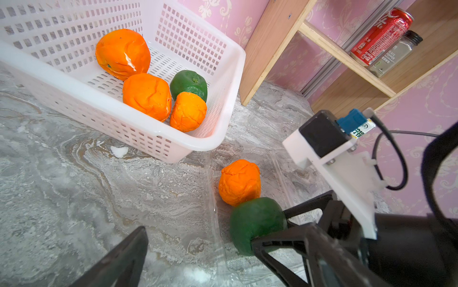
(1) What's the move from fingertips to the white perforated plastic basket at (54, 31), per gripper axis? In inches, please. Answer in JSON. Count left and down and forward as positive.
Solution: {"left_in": 8.7, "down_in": -4.4, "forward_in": 7.1}
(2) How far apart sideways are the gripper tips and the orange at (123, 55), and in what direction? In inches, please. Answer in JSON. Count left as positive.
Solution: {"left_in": 6.3}
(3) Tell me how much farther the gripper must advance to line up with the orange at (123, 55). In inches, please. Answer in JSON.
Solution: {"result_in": 8.4}
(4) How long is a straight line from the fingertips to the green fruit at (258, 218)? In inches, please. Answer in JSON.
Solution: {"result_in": 4.1}
